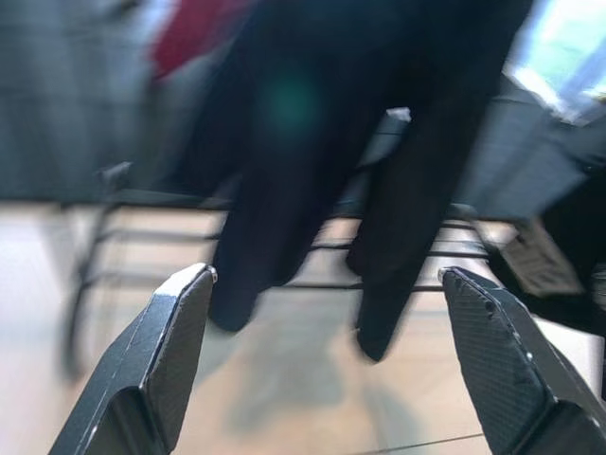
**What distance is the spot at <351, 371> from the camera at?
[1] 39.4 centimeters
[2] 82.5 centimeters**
2

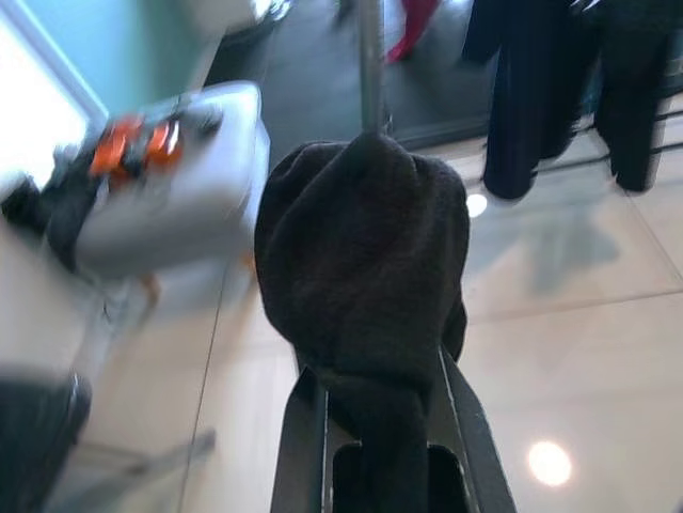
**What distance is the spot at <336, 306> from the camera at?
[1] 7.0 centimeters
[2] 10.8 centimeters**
1

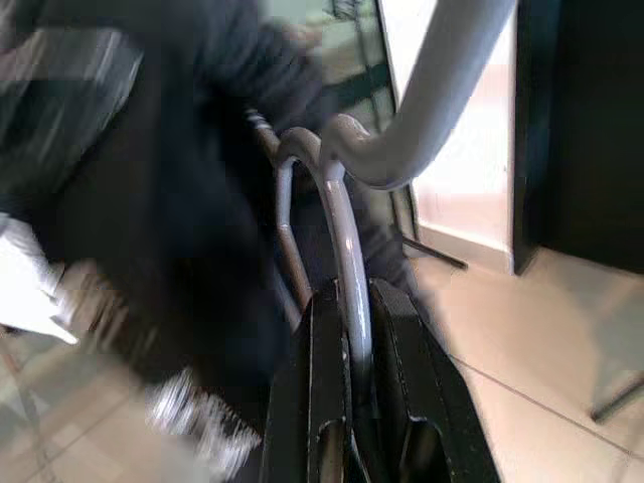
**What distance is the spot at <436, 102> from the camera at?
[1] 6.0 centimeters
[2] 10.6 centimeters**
1

